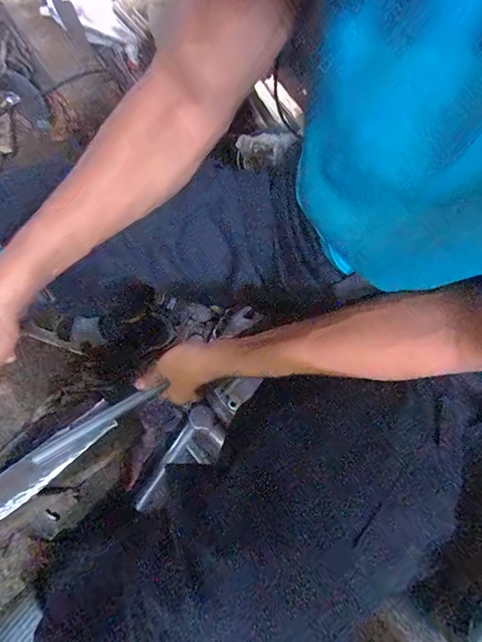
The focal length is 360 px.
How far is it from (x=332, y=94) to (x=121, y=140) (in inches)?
6.81

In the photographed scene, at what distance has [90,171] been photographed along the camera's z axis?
0.983 ft

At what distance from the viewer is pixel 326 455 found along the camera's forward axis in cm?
64.5

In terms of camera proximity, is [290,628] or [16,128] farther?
[16,128]

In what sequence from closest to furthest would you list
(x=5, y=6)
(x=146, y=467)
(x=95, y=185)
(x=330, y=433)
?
(x=95, y=185)
(x=330, y=433)
(x=146, y=467)
(x=5, y=6)

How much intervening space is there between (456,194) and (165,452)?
712mm

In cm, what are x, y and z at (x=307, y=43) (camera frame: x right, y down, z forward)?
(4.9, -20.5, 26.3)

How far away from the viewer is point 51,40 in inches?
42.69

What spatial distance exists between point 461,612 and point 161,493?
51.1 cm

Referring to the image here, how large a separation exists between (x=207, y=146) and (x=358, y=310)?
0.681 ft

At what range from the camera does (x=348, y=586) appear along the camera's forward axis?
1.712 feet

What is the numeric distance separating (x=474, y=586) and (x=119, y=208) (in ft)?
1.992

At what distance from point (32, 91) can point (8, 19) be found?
342 mm

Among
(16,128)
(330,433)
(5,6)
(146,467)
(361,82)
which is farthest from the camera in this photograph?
(5,6)

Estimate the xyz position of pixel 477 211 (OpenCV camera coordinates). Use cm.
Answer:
(15.8, -7.3, 24.5)

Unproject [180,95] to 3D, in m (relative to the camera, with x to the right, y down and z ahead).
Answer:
(-0.049, -0.183, 0.288)

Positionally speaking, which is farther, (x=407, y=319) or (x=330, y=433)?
(x=330, y=433)

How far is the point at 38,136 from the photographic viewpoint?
1013 mm

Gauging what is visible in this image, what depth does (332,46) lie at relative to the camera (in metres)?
0.261

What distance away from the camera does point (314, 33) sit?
0.843ft

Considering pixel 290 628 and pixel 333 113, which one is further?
pixel 290 628

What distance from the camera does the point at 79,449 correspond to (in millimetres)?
456

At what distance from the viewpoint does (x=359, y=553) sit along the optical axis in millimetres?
547
